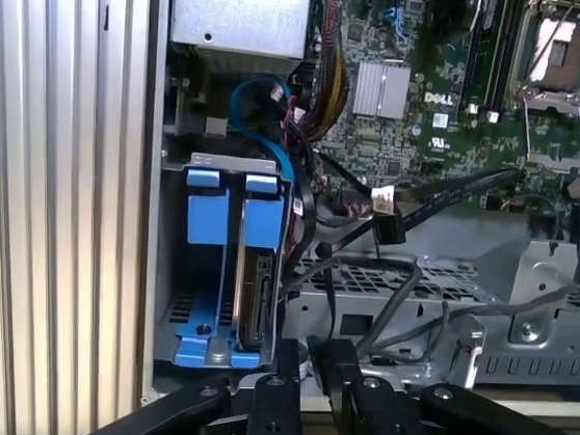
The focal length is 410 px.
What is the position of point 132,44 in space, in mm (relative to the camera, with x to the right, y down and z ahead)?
(-130, -143, 338)

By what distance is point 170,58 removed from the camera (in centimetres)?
20.0

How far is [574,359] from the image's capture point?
335 mm

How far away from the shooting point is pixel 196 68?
0.230 m

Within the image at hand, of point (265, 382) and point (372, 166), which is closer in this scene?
point (265, 382)

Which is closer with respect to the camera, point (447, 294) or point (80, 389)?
point (447, 294)

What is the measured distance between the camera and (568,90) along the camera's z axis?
1.200ft

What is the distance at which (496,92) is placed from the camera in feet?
1.133

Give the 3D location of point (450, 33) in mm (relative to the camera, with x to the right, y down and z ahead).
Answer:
(113, -130, 293)

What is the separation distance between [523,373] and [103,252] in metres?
0.373

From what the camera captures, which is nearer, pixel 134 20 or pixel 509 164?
pixel 134 20

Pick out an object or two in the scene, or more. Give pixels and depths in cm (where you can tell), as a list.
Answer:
- black disk wire connector (388,227)
- perforated cage (365,280): 33.7 cm

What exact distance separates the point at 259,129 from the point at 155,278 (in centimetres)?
12.1

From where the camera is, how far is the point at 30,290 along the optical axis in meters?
0.365

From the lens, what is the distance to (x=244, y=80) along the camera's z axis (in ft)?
0.871

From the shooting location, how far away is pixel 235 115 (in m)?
0.270

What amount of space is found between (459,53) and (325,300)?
0.236 metres

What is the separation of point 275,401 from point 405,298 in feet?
0.739
